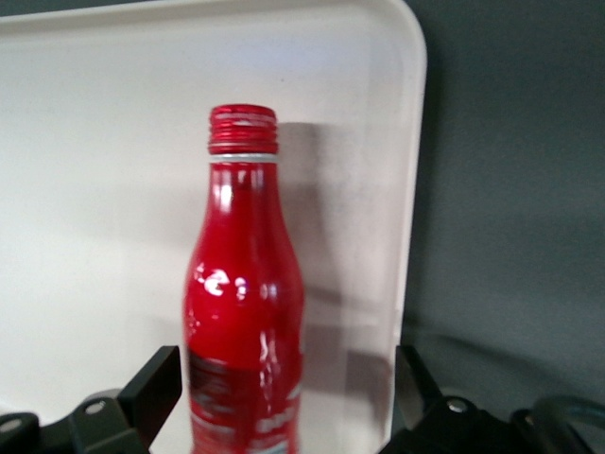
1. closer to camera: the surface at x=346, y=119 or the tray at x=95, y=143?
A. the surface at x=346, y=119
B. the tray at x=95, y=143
A. the surface at x=346, y=119
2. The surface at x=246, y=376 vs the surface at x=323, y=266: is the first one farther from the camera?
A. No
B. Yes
A. No
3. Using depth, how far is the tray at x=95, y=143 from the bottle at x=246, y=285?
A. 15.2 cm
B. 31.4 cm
A. 15.2 cm
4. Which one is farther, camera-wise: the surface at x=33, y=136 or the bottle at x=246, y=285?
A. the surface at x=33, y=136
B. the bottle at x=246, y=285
A. the surface at x=33, y=136
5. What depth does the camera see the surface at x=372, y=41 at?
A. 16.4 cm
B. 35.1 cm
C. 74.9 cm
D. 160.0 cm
A. 16.4 cm
